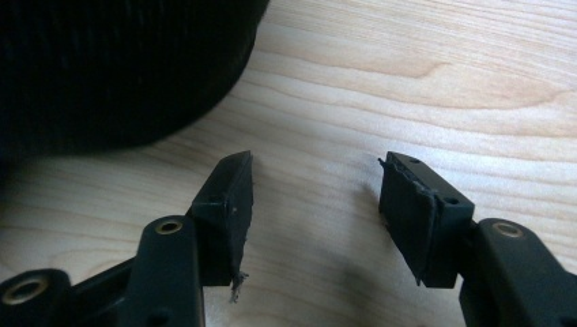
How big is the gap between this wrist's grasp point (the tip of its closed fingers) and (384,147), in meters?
0.034

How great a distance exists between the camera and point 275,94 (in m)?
0.132

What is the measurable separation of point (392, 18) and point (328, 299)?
13.6 centimetres

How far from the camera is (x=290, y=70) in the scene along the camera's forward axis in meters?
0.137

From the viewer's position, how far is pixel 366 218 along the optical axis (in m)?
0.110

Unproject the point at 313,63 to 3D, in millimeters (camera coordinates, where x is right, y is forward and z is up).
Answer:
(12, 139, 47)

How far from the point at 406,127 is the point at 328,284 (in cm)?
7.1

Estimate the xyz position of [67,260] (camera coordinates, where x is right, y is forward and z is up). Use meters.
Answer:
(-0.078, 0.103, -0.034)

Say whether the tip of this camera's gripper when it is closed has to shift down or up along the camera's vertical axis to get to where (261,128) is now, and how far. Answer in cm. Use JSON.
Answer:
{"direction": "up", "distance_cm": 2.1}

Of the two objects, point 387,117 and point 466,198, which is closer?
point 466,198

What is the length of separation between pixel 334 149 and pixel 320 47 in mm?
55

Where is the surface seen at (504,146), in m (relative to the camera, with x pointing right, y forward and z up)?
(0.089, 0.121, 0.007)

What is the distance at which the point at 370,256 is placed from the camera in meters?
0.104

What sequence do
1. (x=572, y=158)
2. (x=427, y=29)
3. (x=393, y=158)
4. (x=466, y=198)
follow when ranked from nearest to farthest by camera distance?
(x=466, y=198)
(x=393, y=158)
(x=572, y=158)
(x=427, y=29)

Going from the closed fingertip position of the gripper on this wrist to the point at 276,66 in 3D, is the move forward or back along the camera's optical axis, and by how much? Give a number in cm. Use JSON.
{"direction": "forward", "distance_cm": 2.6}

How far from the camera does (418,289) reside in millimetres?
100

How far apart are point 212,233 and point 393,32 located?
0.439 ft

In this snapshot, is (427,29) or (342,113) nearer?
(342,113)

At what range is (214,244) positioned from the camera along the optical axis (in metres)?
0.069

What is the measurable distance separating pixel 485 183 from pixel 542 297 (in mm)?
79

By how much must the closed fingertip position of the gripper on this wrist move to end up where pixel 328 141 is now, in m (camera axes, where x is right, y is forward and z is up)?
(0.008, 0.010, 0.016)

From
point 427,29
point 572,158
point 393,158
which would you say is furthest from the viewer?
point 427,29

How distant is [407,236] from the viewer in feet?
0.257

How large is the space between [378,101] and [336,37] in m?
0.041

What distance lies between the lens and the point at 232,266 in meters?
0.071

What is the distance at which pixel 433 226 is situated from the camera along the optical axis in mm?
67
